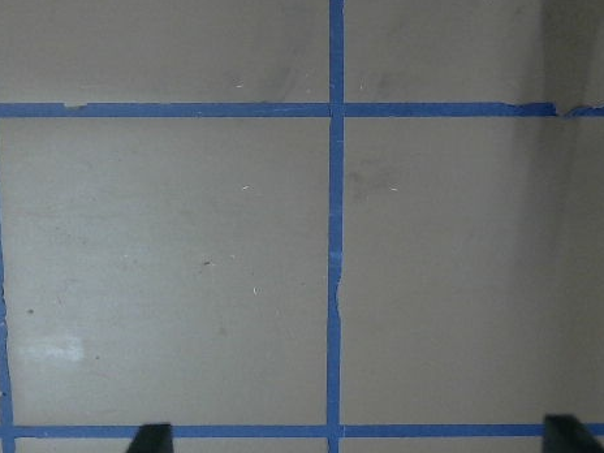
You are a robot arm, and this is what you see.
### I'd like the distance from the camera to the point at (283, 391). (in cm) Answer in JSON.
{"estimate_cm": 45.3}

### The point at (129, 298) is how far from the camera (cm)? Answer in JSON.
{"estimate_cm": 44.2}

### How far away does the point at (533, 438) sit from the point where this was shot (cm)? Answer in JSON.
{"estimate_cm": 45.8}

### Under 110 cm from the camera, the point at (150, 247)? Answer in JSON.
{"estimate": true}

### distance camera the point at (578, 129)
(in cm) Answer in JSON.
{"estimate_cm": 42.1}

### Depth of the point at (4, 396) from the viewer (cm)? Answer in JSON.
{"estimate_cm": 45.4}

